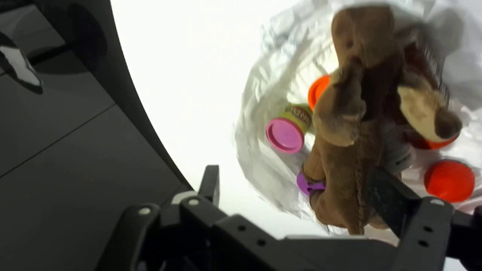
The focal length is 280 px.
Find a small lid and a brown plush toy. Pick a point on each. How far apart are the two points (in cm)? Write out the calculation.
Small lid: at (285, 136), depth ≈ 34.7 cm
Brown plush toy: at (374, 83), depth ≈ 20.5 cm
Offset in the image plane ≈ 5.8 cm
Depth offset = 34.7 - 20.5 = 14.2 cm
Straight-line distance = sqrt(offset in the image plane^2 + depth offset^2) = sqrt(5.8^2 + 14.2^2) = 15.3 cm
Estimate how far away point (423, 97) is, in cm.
19.4
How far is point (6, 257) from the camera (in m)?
1.65
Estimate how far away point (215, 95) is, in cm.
45.3
